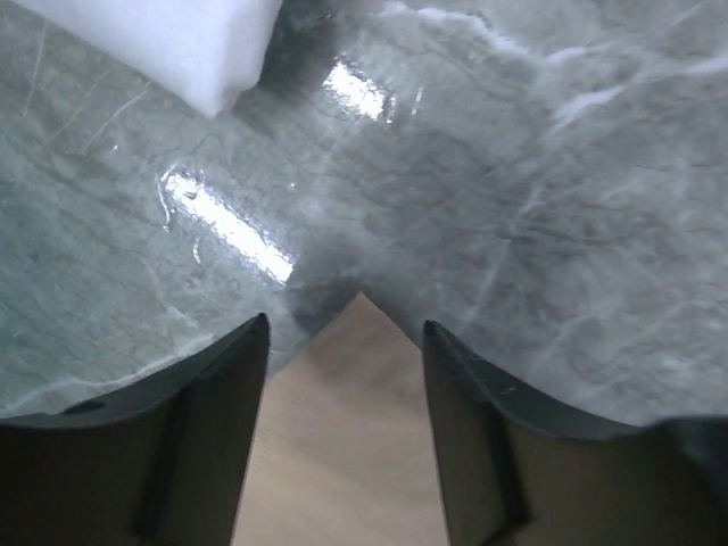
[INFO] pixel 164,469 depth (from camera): 7 cm
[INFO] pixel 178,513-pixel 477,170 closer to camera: Pixel 178,513
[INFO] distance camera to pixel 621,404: 16 cm
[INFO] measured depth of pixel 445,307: 16 cm
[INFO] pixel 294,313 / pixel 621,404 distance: 13 cm
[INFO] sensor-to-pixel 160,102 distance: 15 cm
